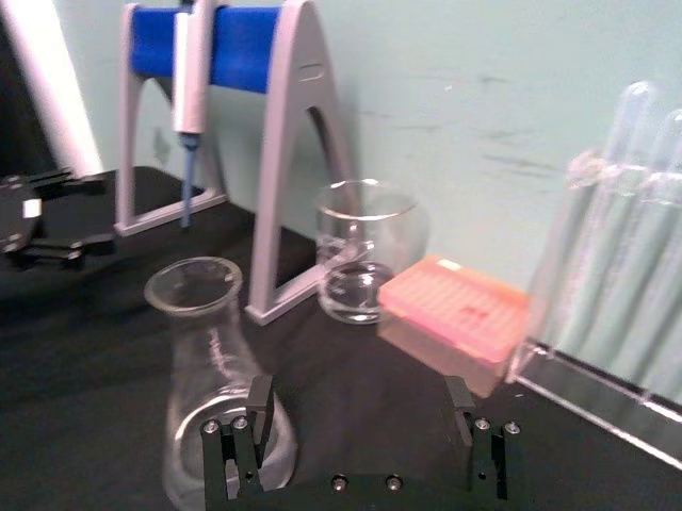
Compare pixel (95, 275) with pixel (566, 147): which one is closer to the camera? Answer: pixel (566, 147)
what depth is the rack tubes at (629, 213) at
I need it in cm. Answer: 29.9
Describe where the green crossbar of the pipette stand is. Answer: The stand's crossbar is actually blue, and it's at the upper left of the picture.
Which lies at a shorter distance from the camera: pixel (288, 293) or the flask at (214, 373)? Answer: flask at (214, 373)
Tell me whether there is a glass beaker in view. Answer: Yes, there is.
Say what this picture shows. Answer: A dark work surface against a pale wall holds a conical glass flask, a glass beaker, a stand with a hanging pipette, a box with an orange-pink lid and a clear rack of tubes, with black gripper jaws at the bottom edge.
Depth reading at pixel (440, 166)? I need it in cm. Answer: 39.2
